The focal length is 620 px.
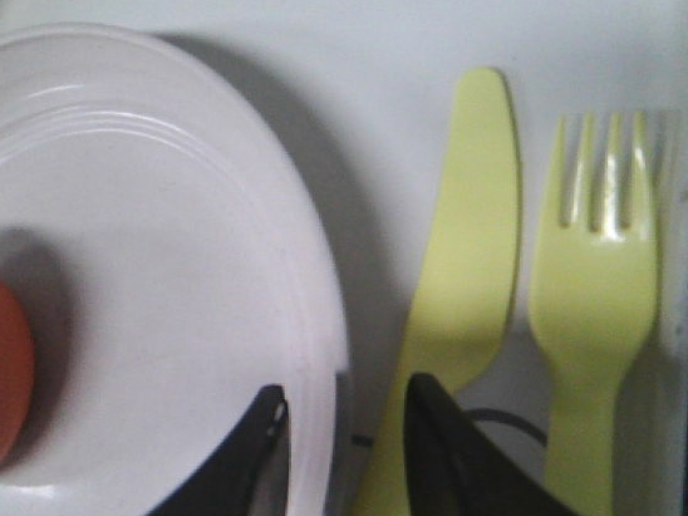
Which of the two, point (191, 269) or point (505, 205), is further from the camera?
point (191, 269)

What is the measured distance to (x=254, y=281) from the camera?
0.549ft

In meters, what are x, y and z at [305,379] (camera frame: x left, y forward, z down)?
(0.010, 0.156, 0.031)

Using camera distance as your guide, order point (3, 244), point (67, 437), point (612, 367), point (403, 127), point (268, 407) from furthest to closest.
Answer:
point (3, 244), point (67, 437), point (403, 127), point (612, 367), point (268, 407)

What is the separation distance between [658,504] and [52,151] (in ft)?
0.632

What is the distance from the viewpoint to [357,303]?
0.511 ft

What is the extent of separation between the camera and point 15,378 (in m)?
0.163

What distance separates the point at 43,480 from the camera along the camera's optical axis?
0.181m

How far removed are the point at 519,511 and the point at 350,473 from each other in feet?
0.270

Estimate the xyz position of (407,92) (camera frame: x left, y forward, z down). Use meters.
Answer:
(-0.017, 0.161, -0.043)

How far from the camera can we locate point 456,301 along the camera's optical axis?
0.144 m

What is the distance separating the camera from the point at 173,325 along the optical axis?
0.570 feet

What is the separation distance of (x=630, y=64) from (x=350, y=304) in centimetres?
8.5

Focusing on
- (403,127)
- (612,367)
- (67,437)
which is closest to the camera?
(612,367)

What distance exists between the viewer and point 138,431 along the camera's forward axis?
172 mm

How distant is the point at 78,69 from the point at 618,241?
16.8 cm

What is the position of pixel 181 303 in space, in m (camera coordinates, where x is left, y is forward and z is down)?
(0.046, 0.174, 0.013)

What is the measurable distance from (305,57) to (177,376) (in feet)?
0.313

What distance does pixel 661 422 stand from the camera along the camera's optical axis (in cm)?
12.3

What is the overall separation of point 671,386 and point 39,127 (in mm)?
195

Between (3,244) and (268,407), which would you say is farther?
(3,244)

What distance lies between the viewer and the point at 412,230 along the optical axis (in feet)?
0.506
